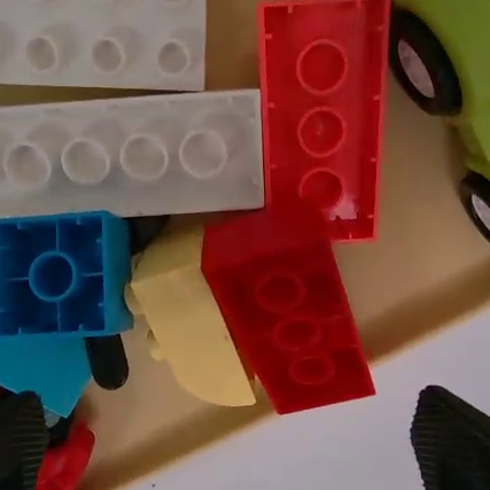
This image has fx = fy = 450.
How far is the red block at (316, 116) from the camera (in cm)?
11.6
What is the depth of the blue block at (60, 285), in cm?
11.7
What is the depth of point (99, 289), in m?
0.120
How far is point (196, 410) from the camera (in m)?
0.168
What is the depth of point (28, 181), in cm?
12.5
